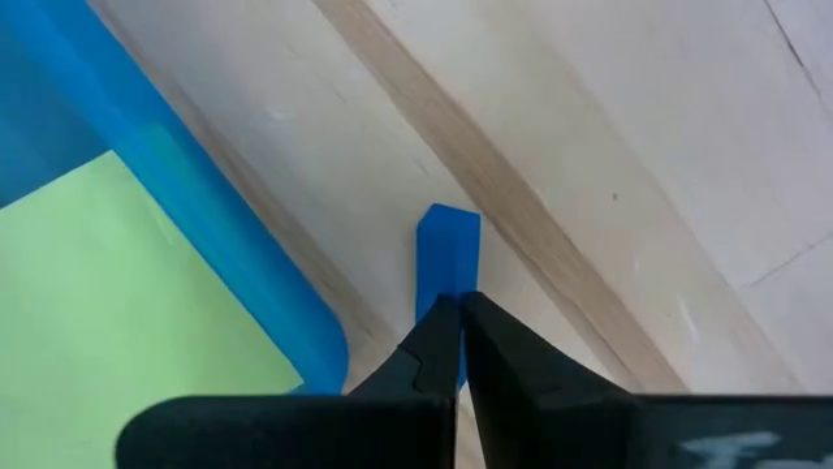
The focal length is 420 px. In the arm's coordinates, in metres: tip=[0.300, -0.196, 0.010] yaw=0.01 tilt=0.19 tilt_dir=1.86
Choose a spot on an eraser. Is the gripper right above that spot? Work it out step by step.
Eraser: at (448, 266)
Going straight down, the gripper lands at: (457, 295)
Offset right in the image ≈ -0.003 m
Offset up in the image ≈ 0.011 m
Image right, in the arm's axes = (cos(yaw), sin(yaw)) = (cos(0.01), sin(0.01)) = (1.000, 0.010)
Image up, in the arm's axes = (-sin(yaw), cos(yaw)) = (-0.010, 1.000)
Move = offset right × image right + offset up × image up = -0.003 × (1.000, 0.010) + 0.011 × (-0.010, 1.000) = (-0.003, 0.011) m
Goal = tip + move = (0.300, -0.196) + (-0.003, 0.011) = (0.297, -0.185) m
Length of the move = √((-0.003)² + 0.011²) = 0.011 m
Lined up (within 0.02 m)? 0.011 < 0.02, so yes
